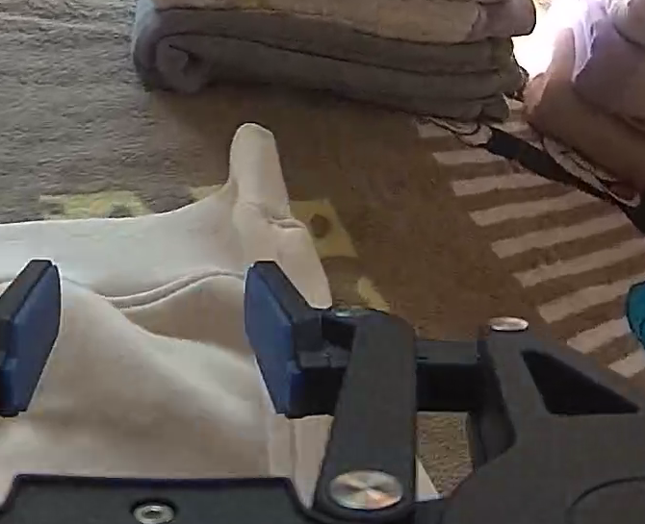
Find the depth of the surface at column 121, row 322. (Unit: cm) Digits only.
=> 23.6
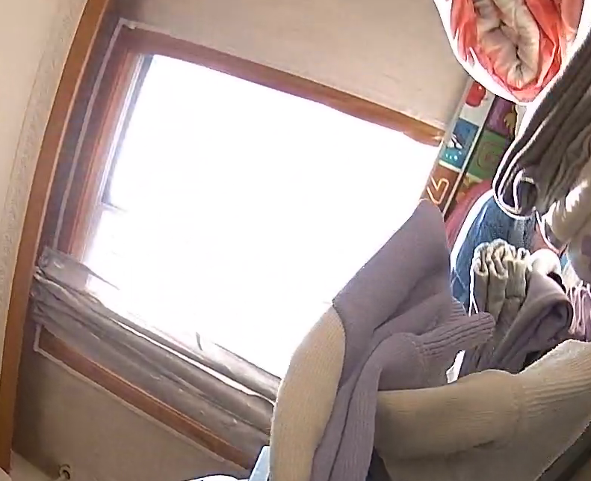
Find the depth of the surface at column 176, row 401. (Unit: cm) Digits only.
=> 210.1
